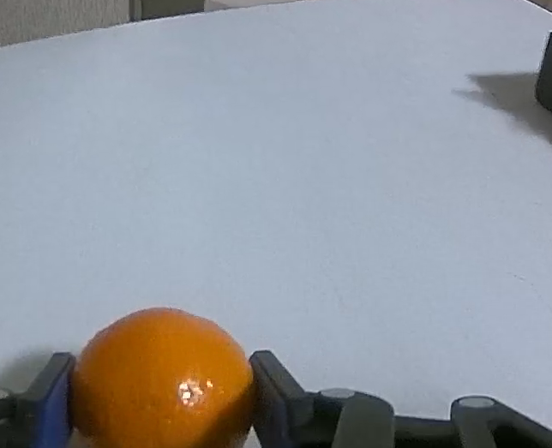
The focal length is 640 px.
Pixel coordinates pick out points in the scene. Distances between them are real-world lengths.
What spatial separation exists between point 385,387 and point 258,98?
0.588 feet

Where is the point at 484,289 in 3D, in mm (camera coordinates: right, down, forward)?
(78, 24, 227)

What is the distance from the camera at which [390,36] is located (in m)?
0.412

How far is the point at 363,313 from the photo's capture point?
0.211m

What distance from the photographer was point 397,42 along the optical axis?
0.406 meters

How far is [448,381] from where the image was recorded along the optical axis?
191mm

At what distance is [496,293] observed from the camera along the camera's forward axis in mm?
225

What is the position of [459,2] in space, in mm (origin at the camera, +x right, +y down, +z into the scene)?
(159, -182, 501)

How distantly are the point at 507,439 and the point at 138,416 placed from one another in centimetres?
7.2

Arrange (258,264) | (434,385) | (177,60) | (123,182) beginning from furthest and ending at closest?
(177,60)
(123,182)
(258,264)
(434,385)

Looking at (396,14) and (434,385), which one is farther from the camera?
(396,14)

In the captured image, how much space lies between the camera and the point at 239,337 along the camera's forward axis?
0.644ft

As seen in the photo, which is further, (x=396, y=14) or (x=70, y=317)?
(x=396, y=14)

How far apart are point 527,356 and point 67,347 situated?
15.0 cm

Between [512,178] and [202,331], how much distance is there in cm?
20.6

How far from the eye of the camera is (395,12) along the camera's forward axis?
17.97 inches

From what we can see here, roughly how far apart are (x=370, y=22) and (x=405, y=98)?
0.113 m

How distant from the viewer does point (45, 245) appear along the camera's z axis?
217 mm

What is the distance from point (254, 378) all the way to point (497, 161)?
0.678ft

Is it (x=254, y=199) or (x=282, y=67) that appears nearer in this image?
(x=254, y=199)

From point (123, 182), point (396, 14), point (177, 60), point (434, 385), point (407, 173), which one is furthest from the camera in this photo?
point (396, 14)

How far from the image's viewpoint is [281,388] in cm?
12.6

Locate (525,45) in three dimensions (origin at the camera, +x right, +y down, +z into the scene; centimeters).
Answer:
(19.1, -13.0, 44.2)
